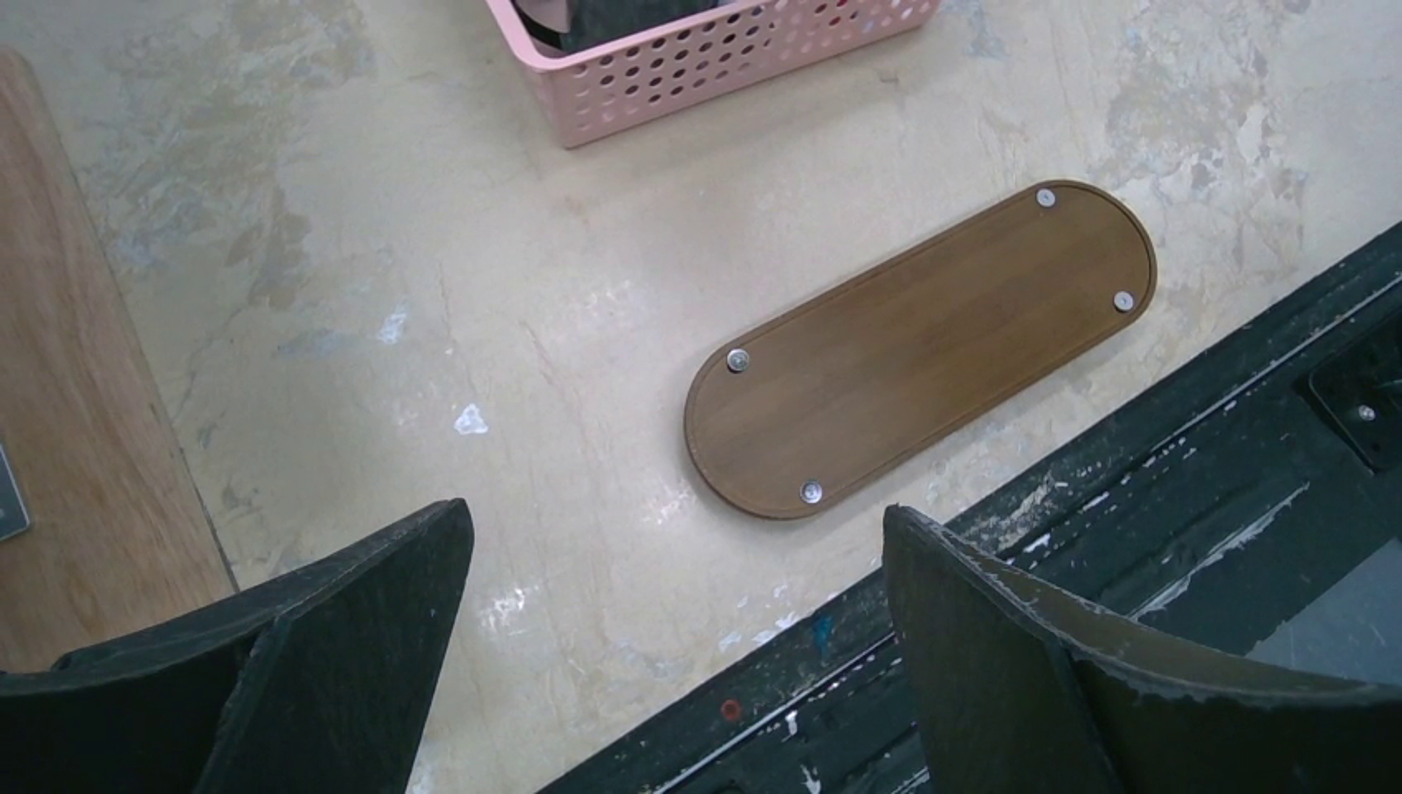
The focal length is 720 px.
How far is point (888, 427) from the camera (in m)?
0.380
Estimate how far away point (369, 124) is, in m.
0.420
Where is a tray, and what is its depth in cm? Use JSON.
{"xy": [926, 348], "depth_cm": 39.4}
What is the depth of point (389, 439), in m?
0.376
